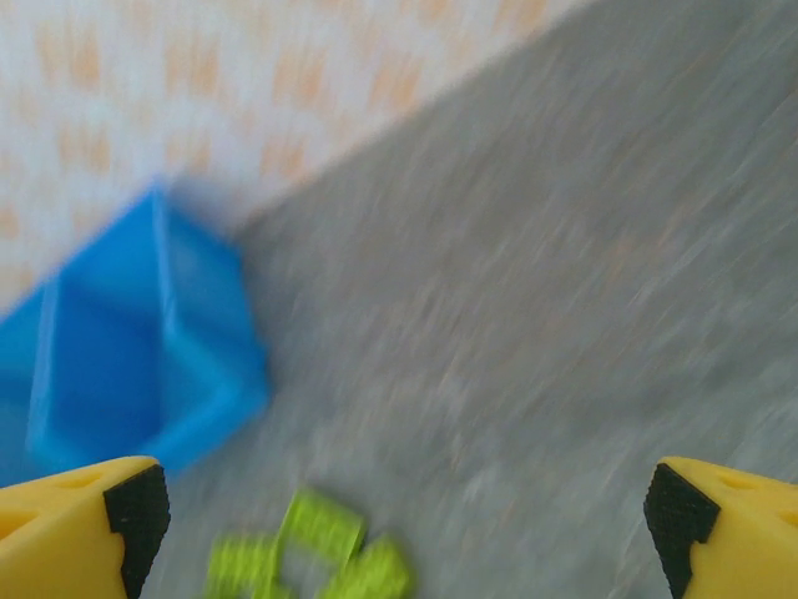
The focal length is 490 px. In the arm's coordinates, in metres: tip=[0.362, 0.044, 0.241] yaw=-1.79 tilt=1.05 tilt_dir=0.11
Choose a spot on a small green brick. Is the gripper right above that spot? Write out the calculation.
Small green brick: at (317, 523)
Where the gripper would land: (606, 534)
Offset right in the picture ≈ -0.191 m
Offset up in the picture ≈ 0.012 m
Picture right, in the arm's axes = (cos(yaw), sin(yaw)) = (cos(-1.79), sin(-1.79)) = (-0.217, -0.976)
Picture up, in the arm's axes = (-sin(yaw), cos(yaw)) = (0.976, -0.217)
Move = offset right × picture right + offset up × picture up = -0.191 × (-0.217, -0.976) + 0.012 × (0.976, -0.217) = (0.053, 0.184) m
New position = tip + move = (0.362, 0.044) + (0.053, 0.184) = (0.415, 0.228) m
Distance to move = √(0.053² + 0.184²) = 0.191 m
Lined up (within 0.02 m)? 0.191 ≥ 0.02, so no
